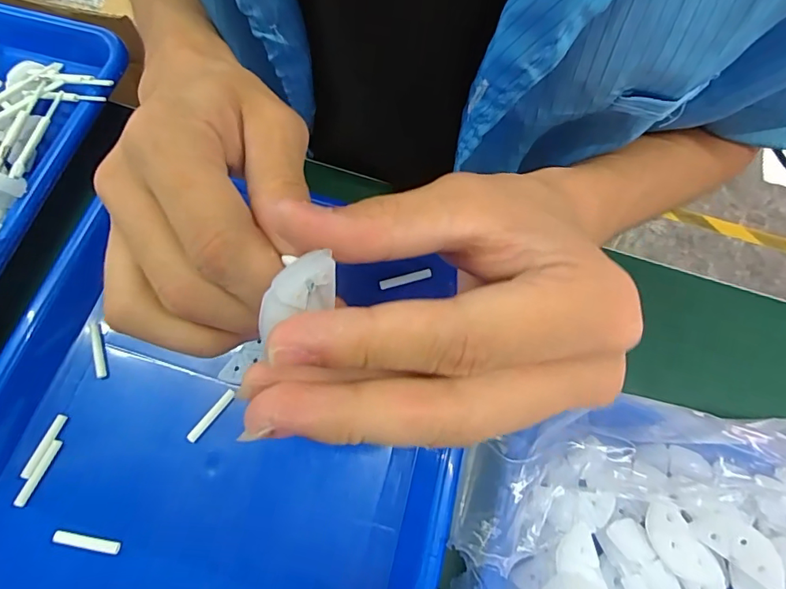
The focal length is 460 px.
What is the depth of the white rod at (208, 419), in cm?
25.8
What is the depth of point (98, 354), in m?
0.269
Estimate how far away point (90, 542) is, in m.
0.232
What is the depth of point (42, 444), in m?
0.249
